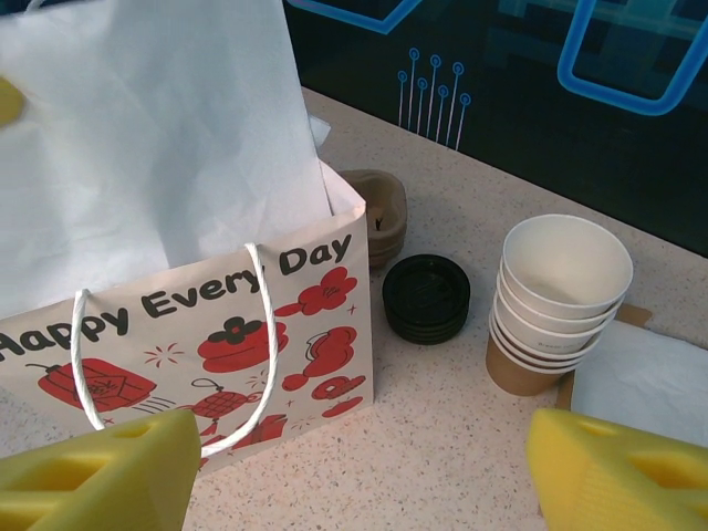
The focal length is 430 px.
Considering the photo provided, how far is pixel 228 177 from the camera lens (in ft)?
0.72

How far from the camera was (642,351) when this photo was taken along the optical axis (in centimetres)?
42.0

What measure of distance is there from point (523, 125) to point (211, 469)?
552 mm

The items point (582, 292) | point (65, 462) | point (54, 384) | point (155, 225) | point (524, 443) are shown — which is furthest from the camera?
point (524, 443)

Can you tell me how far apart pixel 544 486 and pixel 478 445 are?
34.7 cm

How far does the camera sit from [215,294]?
227mm

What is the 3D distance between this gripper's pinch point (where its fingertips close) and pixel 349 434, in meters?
0.34

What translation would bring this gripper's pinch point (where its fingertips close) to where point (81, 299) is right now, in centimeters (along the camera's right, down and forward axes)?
(-12.5, -2.1, 10.0)

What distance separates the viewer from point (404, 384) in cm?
44.3

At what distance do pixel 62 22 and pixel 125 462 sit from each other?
0.573 feet

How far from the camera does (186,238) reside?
21.6 cm

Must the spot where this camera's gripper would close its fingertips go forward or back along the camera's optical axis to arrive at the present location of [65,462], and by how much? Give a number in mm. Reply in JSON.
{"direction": "back", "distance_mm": 23}

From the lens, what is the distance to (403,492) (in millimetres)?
381

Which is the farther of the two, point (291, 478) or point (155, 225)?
point (291, 478)

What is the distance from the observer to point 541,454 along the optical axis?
8.7cm

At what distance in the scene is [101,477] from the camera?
0.207ft

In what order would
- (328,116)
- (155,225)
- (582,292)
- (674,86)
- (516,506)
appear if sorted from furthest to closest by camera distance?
(328,116) → (674,86) → (516,506) → (582,292) → (155,225)

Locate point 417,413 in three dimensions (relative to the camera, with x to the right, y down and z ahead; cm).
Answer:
(6.1, 14.1, 42.5)

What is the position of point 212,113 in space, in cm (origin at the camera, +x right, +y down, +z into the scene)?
(-6.9, -7.5, 20.7)

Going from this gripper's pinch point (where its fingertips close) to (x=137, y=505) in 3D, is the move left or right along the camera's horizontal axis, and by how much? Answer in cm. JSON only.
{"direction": "left", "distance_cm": 3.7}

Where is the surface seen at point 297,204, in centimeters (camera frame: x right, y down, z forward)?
(-3.2, -3.7, 24.1)

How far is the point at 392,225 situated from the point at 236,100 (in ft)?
0.95

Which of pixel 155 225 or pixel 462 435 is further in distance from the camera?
pixel 462 435

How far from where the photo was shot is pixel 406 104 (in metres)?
0.69

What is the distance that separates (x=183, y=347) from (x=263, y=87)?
149 millimetres

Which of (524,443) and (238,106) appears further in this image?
(524,443)

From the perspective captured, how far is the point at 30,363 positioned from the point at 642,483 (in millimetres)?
258
